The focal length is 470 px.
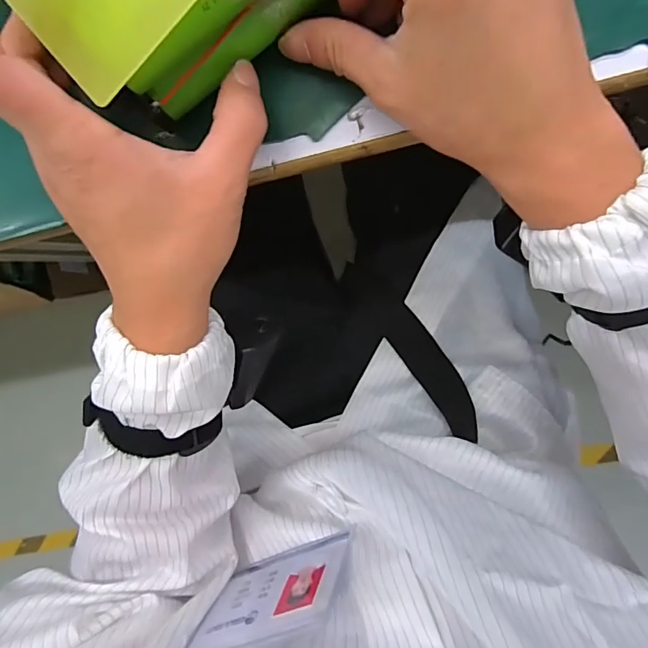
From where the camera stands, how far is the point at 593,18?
21.1 cm

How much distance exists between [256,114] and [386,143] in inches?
2.68

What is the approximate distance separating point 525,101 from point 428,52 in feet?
0.129

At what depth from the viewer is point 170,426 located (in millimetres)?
237

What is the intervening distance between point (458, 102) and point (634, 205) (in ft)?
0.266

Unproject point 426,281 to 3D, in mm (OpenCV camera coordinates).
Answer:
(90, -37, 404)

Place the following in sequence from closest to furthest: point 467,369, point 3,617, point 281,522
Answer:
point 3,617, point 281,522, point 467,369

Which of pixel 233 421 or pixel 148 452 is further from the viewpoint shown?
pixel 233 421

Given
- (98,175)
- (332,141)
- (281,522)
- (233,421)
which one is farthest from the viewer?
(233,421)

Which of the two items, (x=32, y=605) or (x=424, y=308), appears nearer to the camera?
(x=32, y=605)

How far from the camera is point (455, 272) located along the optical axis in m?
0.397

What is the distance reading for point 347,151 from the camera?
0.232 metres

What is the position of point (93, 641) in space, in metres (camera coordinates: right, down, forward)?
(-0.117, 0.162, 0.243)

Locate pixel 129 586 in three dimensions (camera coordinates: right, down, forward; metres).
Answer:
(-0.110, 0.149, 0.269)

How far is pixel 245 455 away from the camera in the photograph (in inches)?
15.87

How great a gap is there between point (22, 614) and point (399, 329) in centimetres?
30.7

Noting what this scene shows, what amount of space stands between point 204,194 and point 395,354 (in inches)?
9.43

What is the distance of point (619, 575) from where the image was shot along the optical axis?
21.3cm

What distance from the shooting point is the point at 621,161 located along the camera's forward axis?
186mm

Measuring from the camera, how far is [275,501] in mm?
345

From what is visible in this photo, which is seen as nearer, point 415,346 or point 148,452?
point 148,452

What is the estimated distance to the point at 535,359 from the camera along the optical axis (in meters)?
0.379

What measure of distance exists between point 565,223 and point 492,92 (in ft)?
0.206
